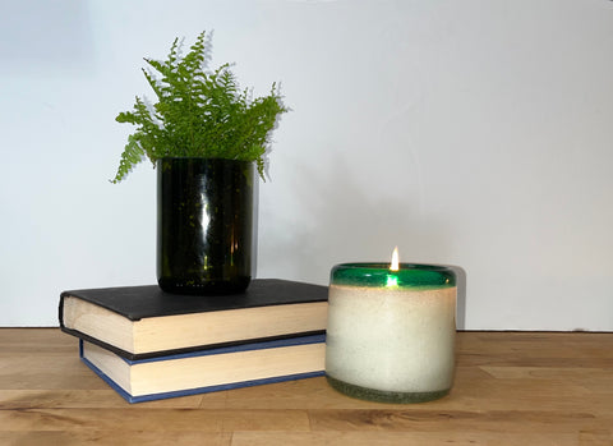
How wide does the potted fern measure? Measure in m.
0.120
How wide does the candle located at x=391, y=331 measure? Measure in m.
0.089
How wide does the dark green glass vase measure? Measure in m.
0.076
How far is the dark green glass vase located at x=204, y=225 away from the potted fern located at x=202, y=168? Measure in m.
0.046
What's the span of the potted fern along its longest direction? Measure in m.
0.207
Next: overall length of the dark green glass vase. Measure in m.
0.108
